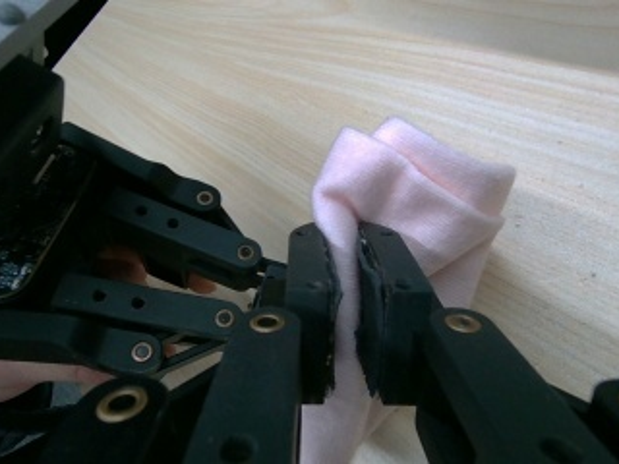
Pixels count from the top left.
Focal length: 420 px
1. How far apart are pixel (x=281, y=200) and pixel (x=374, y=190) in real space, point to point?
9.8cm
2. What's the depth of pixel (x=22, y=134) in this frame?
8.5cm
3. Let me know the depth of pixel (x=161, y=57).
27.7cm
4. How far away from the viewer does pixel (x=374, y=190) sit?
9.1cm
